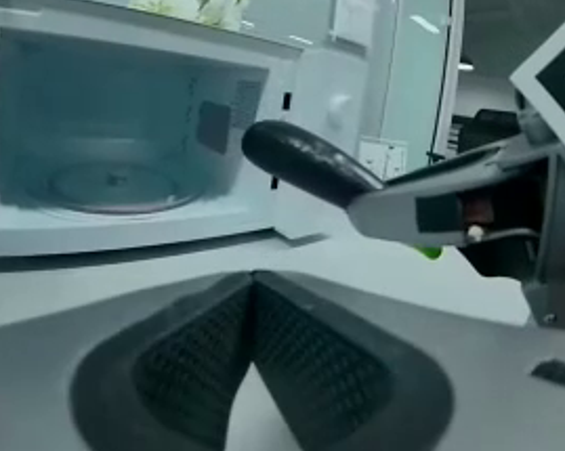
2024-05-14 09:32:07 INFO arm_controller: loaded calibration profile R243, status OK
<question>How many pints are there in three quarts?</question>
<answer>Six pints</answer>
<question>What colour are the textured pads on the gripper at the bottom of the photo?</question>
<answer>Black</answer>
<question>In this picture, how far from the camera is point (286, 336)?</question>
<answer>10.4 centimeters</answer>
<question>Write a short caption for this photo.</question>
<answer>Robot grippers near an open microwave</answer>
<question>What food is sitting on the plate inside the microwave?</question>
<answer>None, the microwave looks empty</answer>
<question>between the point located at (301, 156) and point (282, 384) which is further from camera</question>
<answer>the point located at (301, 156)</answer>
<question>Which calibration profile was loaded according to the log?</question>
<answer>R243</answer>
